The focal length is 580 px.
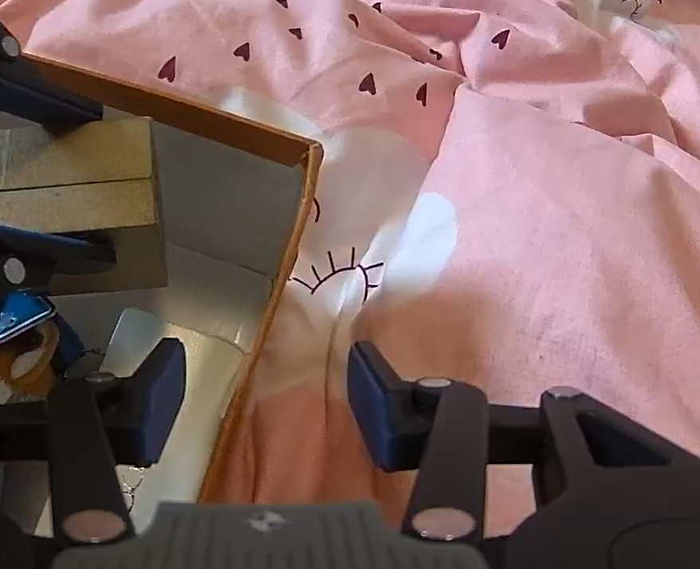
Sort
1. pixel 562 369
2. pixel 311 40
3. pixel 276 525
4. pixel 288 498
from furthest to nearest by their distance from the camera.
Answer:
pixel 311 40 > pixel 288 498 > pixel 562 369 > pixel 276 525

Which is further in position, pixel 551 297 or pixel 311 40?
pixel 311 40

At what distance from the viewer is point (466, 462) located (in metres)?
0.076

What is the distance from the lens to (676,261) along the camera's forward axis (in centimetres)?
22.8

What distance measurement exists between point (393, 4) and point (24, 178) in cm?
28.5

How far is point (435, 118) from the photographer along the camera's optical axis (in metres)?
0.331

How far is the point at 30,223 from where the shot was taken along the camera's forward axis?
0.162 m

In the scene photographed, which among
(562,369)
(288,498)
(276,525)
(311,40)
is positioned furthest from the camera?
(311,40)

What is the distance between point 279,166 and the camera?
0.216 m

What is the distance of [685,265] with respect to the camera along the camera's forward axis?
229mm

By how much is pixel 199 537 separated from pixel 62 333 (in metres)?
0.193

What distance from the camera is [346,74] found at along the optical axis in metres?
0.313

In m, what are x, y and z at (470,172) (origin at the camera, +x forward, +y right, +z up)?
(0.268, 0.057, 0.051)

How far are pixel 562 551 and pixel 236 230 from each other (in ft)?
0.741

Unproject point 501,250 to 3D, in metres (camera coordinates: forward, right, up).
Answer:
(0.233, 0.061, 0.012)

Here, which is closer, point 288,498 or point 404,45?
point 288,498

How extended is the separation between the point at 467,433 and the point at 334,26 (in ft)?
0.974

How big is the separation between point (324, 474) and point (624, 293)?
141 millimetres

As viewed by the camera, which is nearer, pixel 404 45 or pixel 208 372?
pixel 208 372

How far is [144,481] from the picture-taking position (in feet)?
0.768

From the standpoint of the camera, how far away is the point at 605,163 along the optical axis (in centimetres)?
25.8

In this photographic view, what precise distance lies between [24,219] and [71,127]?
3.7 cm

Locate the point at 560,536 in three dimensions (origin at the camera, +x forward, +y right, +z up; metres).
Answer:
(0.058, 0.023, -0.028)
